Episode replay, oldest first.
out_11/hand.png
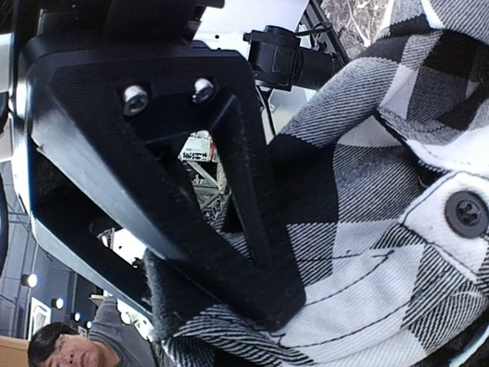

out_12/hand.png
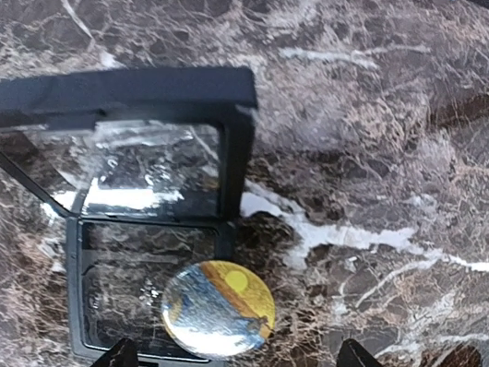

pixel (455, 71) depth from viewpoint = 14 centimeters
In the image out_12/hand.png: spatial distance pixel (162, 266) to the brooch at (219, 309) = 3 centimeters
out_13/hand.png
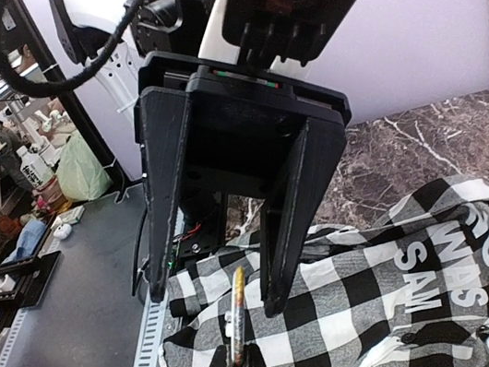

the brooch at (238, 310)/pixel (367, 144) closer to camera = the brooch at (238, 310)
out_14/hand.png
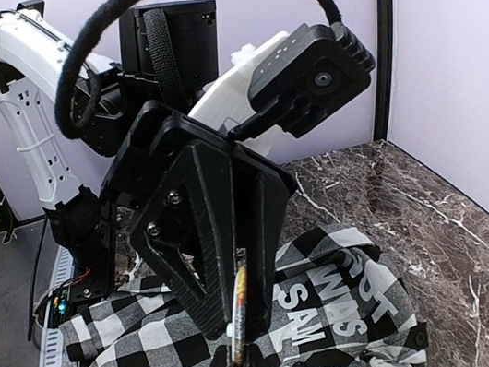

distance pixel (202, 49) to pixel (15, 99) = 31 centimeters
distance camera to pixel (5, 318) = 40 centimeters
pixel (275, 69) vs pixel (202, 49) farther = pixel (202, 49)
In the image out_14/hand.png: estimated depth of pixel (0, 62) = 30 centimeters
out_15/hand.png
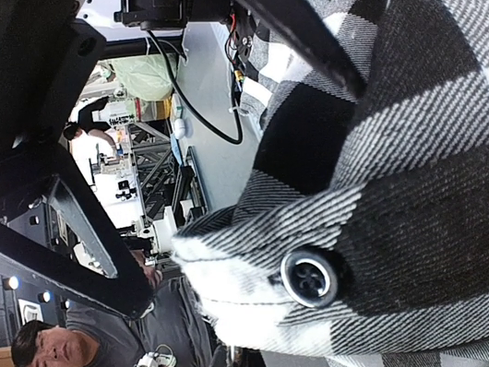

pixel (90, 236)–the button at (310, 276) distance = 8 centimeters
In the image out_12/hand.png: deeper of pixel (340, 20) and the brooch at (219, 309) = pixel (340, 20)
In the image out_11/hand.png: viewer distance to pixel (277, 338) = 7 centimeters
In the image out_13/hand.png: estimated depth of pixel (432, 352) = 18 centimeters
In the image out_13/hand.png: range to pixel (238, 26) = 9 centimeters
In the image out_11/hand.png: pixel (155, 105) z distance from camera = 8 centimeters
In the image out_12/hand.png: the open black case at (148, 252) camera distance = 13 centimeters
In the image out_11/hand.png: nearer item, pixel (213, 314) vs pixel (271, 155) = pixel (213, 314)
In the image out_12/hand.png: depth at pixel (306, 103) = 13 centimeters
